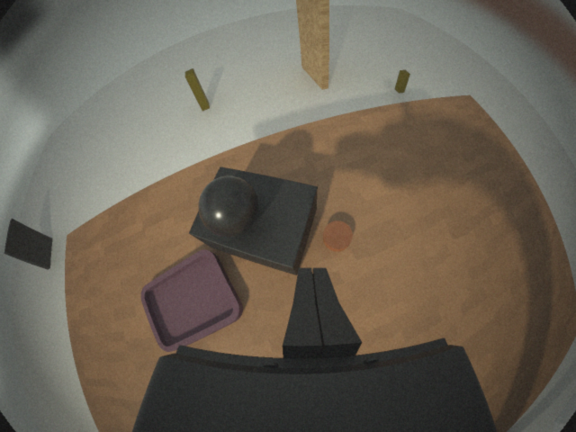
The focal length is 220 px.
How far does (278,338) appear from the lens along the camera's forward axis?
7.87 inches

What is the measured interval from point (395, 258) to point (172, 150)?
1739mm

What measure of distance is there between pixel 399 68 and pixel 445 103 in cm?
208.7

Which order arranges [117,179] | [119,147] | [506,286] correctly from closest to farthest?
[506,286], [117,179], [119,147]

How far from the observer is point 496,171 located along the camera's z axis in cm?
24.4

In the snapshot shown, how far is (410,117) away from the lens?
0.30 meters

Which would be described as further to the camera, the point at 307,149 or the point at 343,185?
the point at 307,149

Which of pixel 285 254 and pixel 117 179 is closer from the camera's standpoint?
pixel 285 254

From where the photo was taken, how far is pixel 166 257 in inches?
9.72

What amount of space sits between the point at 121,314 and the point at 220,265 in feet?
0.59

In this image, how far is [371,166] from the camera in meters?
0.27

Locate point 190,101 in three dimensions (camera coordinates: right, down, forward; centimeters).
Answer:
(-94.5, -111.1, 174.3)

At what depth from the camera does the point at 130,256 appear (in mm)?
252

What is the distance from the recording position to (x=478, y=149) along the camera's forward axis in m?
0.26

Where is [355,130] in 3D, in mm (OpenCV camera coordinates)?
(101, -128, 294)

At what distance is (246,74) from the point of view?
1810 millimetres

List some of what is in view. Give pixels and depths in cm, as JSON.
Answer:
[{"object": "tray", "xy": [190, 301], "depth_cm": 22.0}, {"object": "cap", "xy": [337, 236], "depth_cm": 22.4}, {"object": "box", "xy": [271, 223], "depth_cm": 19.1}]

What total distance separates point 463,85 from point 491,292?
9.065 feet
